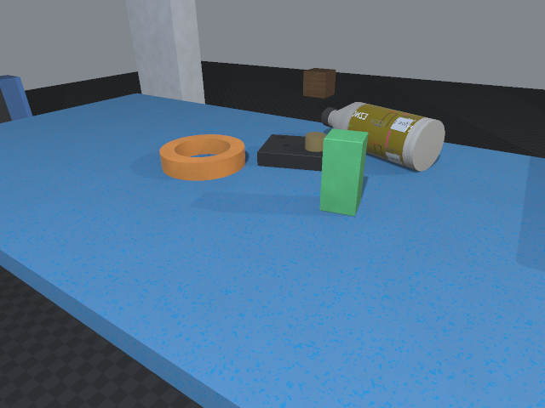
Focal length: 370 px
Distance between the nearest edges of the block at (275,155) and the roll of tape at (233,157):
0.7 in
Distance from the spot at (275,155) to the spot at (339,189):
5.7 in
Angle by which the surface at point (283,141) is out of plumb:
89°
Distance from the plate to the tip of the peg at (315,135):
0.7 in
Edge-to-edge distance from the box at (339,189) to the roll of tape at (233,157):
5.2 in
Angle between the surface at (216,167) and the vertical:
0°
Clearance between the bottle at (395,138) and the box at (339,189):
4.0 in
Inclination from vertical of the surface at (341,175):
0°
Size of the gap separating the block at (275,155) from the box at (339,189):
2.9 in
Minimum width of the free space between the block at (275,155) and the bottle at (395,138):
0.3 in
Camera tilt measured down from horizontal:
28°
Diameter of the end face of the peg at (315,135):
1.1 in
